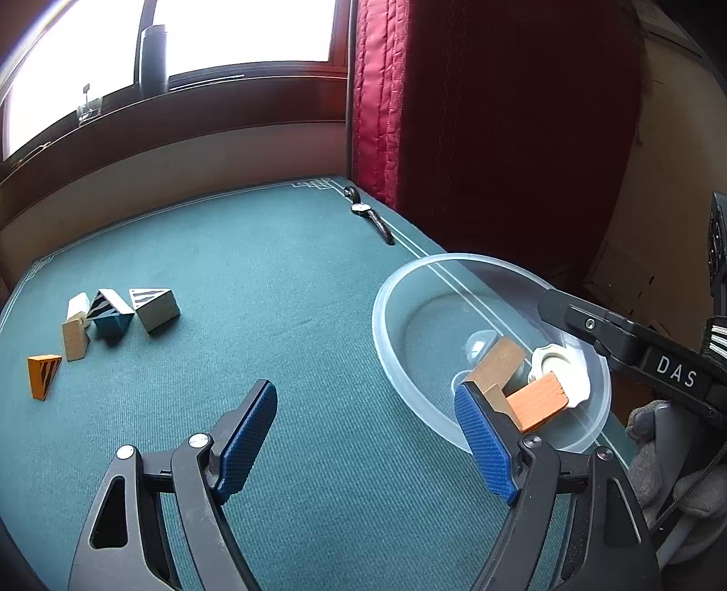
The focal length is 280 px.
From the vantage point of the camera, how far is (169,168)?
409 millimetres

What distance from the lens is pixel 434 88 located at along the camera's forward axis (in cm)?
31.4

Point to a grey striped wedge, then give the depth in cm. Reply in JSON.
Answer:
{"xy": [155, 307], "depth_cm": 20.1}

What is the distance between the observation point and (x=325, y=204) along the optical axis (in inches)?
16.95

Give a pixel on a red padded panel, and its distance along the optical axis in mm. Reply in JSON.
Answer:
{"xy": [477, 114], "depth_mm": 361}

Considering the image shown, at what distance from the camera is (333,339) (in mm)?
226

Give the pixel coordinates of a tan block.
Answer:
(75, 339)

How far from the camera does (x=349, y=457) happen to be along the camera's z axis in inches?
6.07

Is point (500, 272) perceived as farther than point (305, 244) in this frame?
No

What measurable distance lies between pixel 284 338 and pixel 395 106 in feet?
1.206

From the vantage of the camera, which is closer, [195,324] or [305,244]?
[195,324]

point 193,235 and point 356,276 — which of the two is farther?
point 193,235

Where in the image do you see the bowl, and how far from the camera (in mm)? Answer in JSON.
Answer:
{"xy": [386, 337], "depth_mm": 189}

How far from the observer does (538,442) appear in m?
0.068

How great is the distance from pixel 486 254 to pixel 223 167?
2.007 feet

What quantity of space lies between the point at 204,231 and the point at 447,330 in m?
0.349

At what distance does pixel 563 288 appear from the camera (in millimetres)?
1119

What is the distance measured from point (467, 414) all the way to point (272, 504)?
0.395 feet

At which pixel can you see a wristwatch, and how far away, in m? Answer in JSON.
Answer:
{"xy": [371, 213], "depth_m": 0.377}

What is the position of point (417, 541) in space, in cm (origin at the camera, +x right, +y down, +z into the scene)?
(3.1, 13.2, 11.4)

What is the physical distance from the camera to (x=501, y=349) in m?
0.197

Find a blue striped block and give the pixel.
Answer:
[110,319]

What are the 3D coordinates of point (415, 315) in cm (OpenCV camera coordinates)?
(4.9, 0.7, 25.5)
